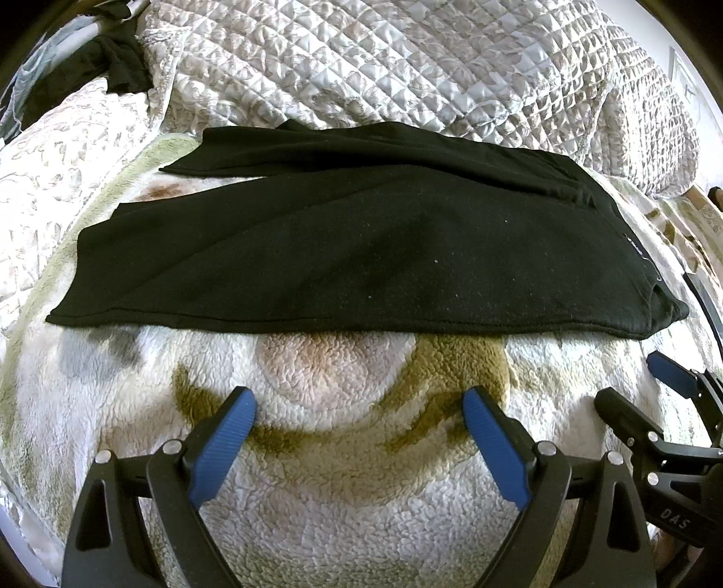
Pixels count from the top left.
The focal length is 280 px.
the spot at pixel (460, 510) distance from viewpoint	0.080 m
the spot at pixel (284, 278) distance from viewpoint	0.140 m
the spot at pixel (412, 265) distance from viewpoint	0.146 m
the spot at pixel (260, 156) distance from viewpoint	0.235 m
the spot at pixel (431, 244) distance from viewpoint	0.157 m
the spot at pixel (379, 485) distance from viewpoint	0.089 m
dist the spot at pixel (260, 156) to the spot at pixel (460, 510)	0.308 m
